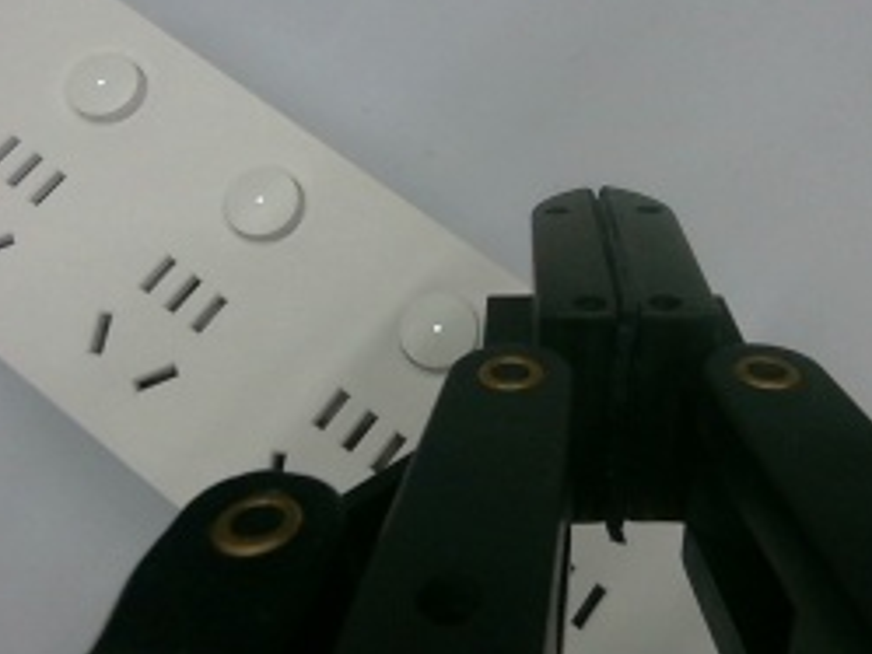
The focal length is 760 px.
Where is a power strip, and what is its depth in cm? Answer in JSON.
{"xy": [218, 295], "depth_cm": 14.1}
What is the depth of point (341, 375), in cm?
13.7
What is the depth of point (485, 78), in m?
0.190
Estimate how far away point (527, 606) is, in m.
0.051
